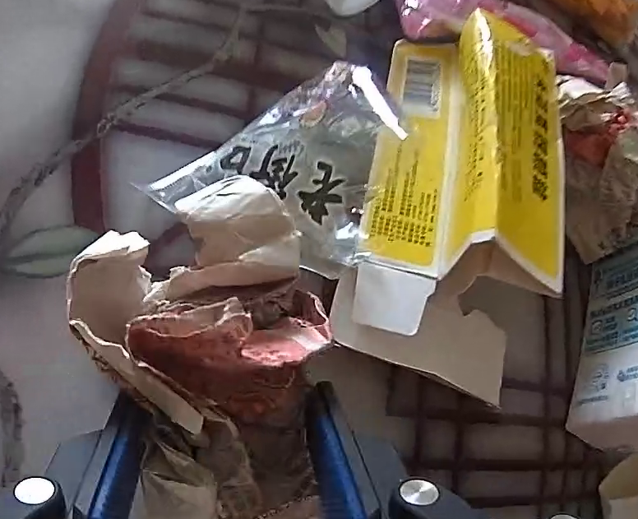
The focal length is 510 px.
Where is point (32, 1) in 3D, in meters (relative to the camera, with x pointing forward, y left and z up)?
(0.161, 0.111, 0.107)

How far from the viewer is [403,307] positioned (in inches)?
6.24

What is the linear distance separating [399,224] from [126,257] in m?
0.097

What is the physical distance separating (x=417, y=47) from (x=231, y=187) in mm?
138

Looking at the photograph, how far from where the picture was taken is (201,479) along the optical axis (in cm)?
9.5

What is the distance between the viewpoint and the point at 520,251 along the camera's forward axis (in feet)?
0.465

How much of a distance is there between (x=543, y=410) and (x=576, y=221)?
0.278 feet

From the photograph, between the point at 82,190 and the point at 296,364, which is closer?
the point at 296,364

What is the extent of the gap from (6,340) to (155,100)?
9.6 centimetres

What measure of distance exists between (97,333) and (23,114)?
0.097m

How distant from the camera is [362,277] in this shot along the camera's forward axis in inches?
6.38

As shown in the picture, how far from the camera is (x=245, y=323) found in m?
0.100

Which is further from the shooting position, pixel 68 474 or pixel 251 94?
pixel 251 94

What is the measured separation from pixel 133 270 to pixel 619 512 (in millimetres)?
224

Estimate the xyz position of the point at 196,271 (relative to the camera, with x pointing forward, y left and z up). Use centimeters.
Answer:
(10.2, 2.5, -0.3)

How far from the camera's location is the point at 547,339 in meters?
0.200

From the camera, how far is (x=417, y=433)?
0.533 feet

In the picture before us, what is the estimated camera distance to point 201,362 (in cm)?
9.2

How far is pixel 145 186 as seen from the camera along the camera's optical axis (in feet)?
0.502

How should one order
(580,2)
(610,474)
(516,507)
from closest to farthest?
(516,507) < (610,474) < (580,2)

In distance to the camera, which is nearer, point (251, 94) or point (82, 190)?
point (82, 190)

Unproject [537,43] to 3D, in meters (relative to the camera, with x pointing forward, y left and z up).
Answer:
(0.222, -0.114, 0.107)

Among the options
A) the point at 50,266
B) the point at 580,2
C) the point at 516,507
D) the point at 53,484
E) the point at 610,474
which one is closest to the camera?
the point at 53,484
